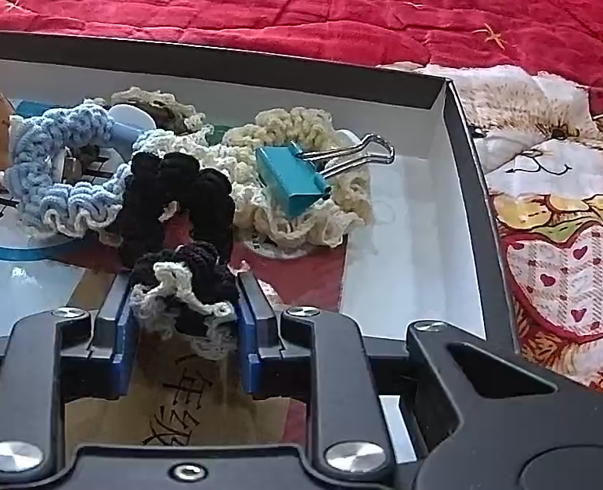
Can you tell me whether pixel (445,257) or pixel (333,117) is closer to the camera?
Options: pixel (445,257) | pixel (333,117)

pixel (445,257)

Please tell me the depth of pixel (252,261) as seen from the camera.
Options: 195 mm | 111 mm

195 mm

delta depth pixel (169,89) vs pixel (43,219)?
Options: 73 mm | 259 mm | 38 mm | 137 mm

73 mm

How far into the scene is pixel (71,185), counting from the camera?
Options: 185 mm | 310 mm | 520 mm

185 mm

